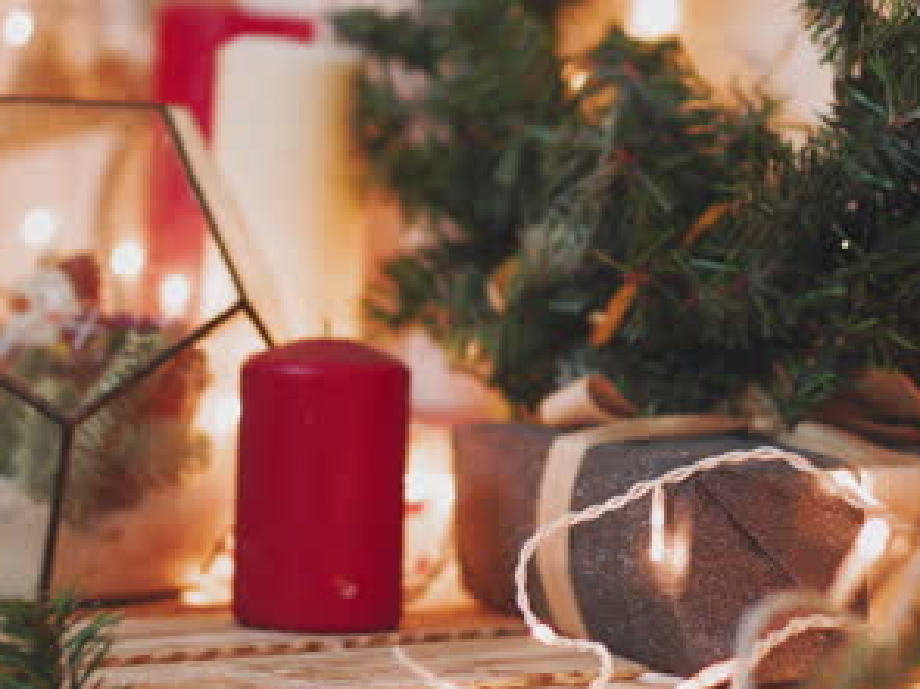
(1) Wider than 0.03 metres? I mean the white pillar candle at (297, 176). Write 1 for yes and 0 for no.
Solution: 1
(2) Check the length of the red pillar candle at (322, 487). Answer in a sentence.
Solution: Lengthwise, the red pillar candle at (322, 487) comes in at around 0.104 metres.
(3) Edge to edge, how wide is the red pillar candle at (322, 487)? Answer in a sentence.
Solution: The span of the red pillar candle at (322, 487) from edge to edge is 0.059 metres.
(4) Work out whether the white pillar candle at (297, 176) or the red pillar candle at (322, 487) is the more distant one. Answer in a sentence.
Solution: Of the pair the white pillar candle at (297, 176) and the red pillar candle at (322, 487), the one farther out is the white pillar candle.
